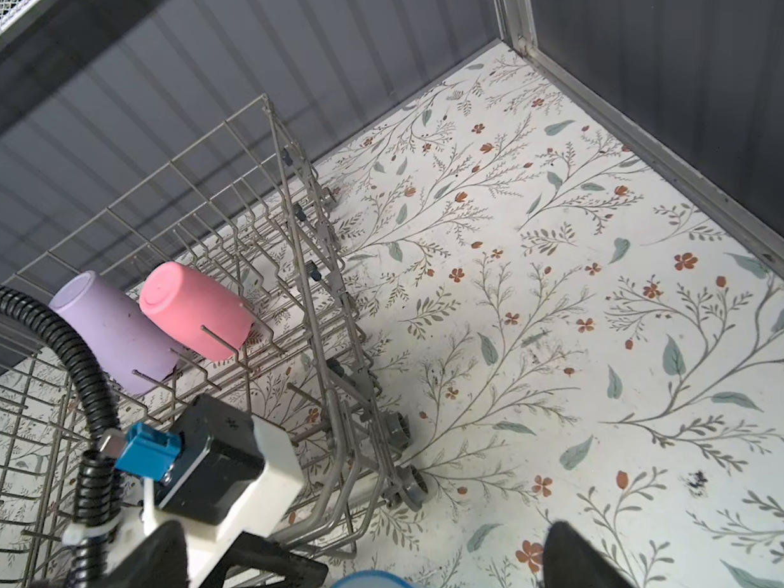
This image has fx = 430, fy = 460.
The forward distance from the fingertips along the gripper's pointing direction to the pink cup seen at (x=185, y=300) is 12.9 inches.
The lateral shift required before the jaws line up with the pink cup seen at (x=185, y=300) is 7.0 inches left.
